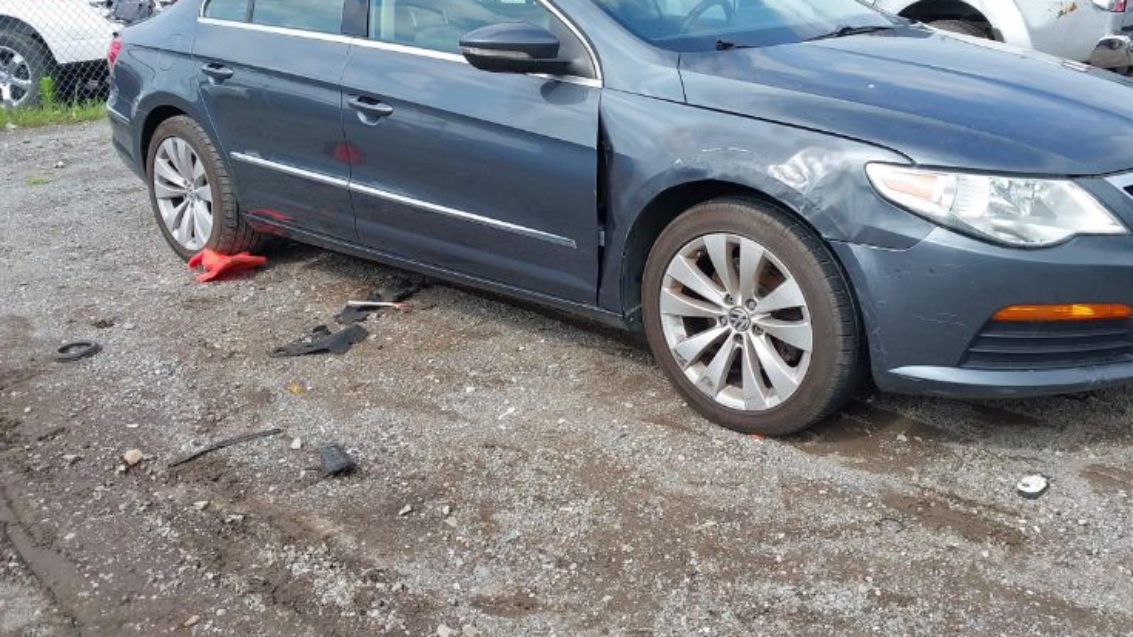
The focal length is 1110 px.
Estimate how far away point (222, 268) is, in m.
5.289
